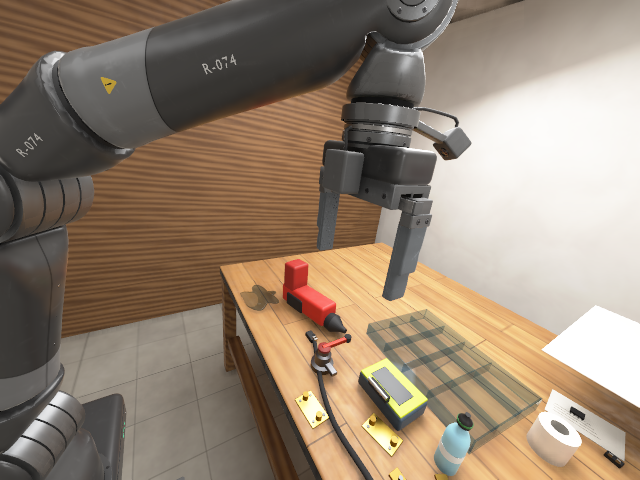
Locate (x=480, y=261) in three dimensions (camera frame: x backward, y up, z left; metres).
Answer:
(-2.107, -0.177, -1.322)

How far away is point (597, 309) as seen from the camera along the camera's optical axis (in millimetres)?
1087

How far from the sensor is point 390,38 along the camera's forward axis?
0.613 ft

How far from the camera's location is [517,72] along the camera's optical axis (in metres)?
1.773

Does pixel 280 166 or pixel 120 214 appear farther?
pixel 280 166

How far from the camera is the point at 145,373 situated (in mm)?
1610

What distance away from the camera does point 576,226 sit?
1599 millimetres

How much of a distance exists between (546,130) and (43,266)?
2386mm

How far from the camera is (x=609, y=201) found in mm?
1472

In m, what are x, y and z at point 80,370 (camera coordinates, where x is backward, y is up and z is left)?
(-1.579, -0.806, 1.479)

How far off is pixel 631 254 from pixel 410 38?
2.088 metres

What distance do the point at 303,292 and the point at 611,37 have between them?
7.105ft

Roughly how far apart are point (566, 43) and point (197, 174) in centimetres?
250.9

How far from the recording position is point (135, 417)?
1368 mm

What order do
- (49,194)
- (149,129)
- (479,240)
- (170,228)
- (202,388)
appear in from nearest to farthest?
(149,129)
(49,194)
(202,388)
(170,228)
(479,240)

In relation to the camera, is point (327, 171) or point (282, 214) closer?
point (327, 171)

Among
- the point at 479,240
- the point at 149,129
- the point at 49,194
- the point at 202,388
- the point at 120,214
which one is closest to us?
the point at 149,129

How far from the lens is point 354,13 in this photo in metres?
0.177

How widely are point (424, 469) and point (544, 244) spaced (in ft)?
5.789

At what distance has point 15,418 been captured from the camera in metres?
0.329

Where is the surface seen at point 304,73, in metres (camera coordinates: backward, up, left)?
(-0.202, 0.131, 0.012)

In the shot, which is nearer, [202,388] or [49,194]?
[49,194]

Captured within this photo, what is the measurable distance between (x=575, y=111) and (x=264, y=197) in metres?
2.160
